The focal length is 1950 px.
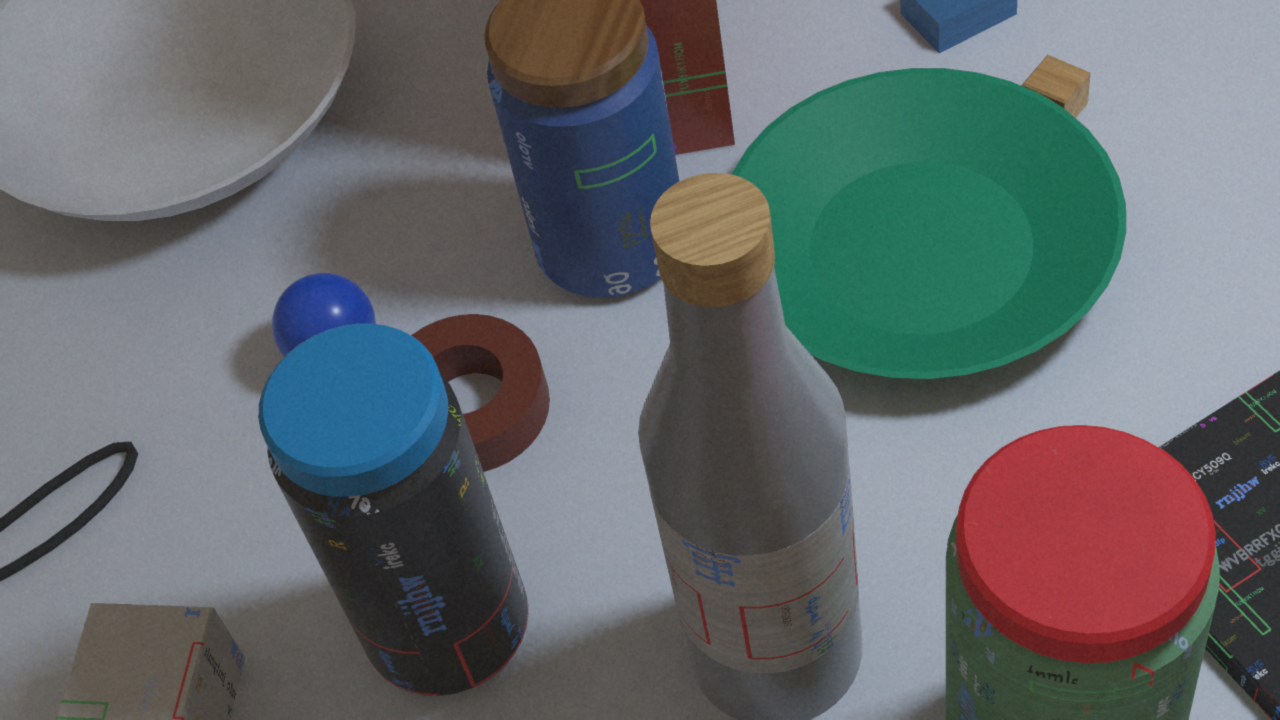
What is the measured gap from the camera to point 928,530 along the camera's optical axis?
0.692m

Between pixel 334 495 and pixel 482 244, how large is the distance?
24.2cm

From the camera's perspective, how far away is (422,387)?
575mm

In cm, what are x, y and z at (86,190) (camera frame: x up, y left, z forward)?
(7.2, 23.5, 82.9)

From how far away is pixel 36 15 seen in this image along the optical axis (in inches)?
34.10

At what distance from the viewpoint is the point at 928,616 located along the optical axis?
26.46 inches

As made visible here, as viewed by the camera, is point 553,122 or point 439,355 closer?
point 553,122

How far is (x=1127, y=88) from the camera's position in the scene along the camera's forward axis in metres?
0.801

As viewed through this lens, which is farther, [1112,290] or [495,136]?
[495,136]

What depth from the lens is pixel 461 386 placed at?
2.478 feet

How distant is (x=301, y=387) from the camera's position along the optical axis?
58.0cm

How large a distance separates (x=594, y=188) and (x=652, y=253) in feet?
0.166

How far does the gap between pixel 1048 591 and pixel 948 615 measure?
0.048 metres

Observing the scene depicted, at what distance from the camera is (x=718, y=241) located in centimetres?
48.2

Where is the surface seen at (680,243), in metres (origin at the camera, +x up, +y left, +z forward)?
(0.029, -0.010, 0.484)

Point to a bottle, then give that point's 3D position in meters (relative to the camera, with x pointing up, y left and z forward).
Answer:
(748, 467), at (-0.029, -0.030, 0.535)

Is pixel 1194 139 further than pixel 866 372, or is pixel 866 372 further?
pixel 1194 139

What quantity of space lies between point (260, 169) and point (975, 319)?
0.289 m
